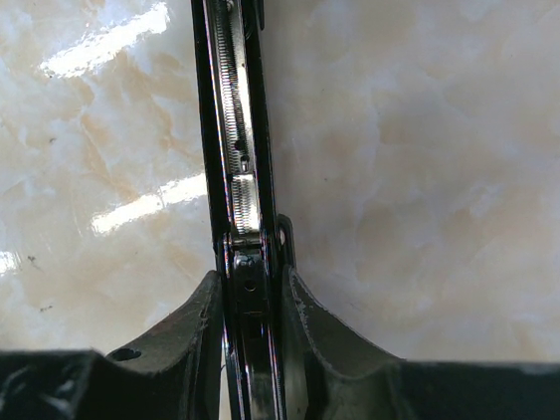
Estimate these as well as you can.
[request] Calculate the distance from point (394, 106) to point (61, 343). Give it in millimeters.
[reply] 180 millimeters.
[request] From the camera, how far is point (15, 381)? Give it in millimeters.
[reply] 31 millimeters.
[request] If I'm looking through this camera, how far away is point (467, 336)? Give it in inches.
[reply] 6.5 inches.
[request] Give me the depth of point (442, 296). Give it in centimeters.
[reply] 16.4 centimeters.
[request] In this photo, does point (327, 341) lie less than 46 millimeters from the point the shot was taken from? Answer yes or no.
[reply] No.
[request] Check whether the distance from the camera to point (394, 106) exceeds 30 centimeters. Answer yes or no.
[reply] No.
